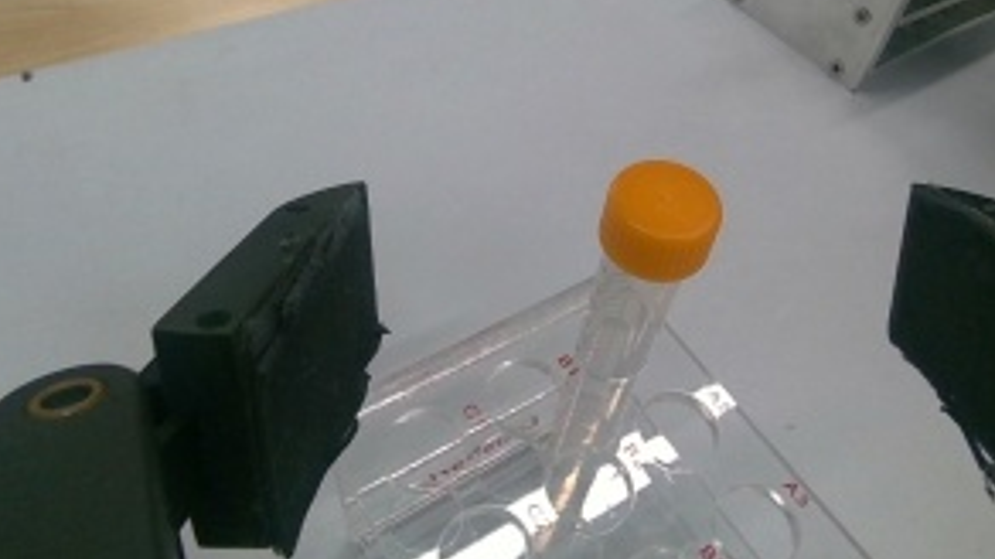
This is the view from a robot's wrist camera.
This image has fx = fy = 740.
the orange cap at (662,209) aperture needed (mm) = 19
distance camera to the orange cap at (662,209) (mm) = 129
